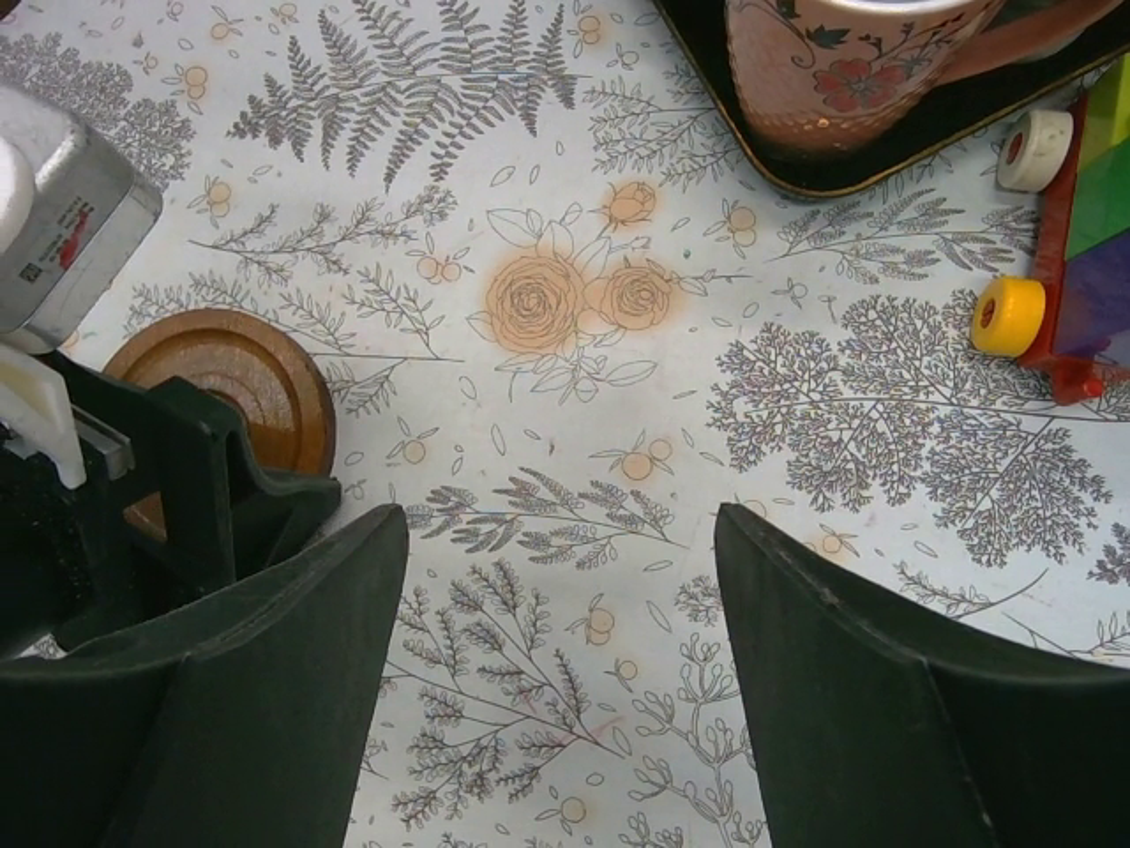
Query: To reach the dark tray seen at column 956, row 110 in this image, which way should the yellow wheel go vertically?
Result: up
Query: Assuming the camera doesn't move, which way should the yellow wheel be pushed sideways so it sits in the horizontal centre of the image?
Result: left
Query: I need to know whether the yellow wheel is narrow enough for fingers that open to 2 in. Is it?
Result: yes
